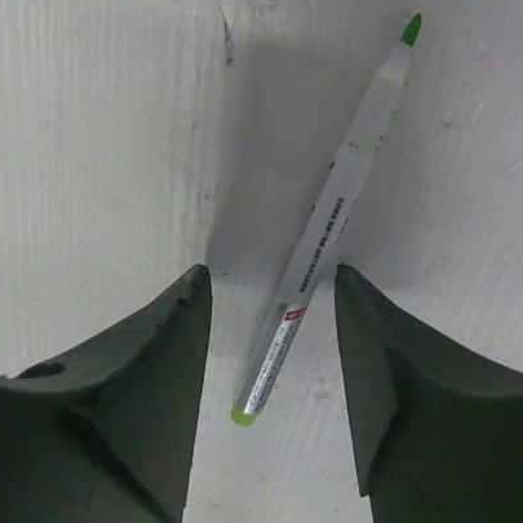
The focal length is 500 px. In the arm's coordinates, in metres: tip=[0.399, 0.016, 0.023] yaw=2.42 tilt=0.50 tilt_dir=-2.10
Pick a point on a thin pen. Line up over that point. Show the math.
Thin pen: pixel (335, 220)
Going straight down, the gripper lands at: (274, 271)
Offset right in the image ≈ 0.017 m
Offset up in the image ≈ 0.017 m
Image right, in the arm's axes = (cos(yaw), sin(yaw)) = (cos(2.42), sin(2.42)) = (-0.751, 0.661)
Image up, in the arm's axes = (-sin(yaw), cos(yaw)) = (-0.661, -0.751)
Move = offset right * image right + offset up * image up = 0.017 * (-0.751, 0.661) + 0.017 * (-0.661, -0.751) = (-0.024, -0.002) m
Goal = tip + move = (0.399, 0.016) + (-0.024, -0.002) = (0.375, 0.014) m
Length of the move = sqrt((-0.024)^2 + (-0.002)^2) = 0.024 m
Lined up before moving (within 0.02 m)? 0.024 >= 0.02, so no
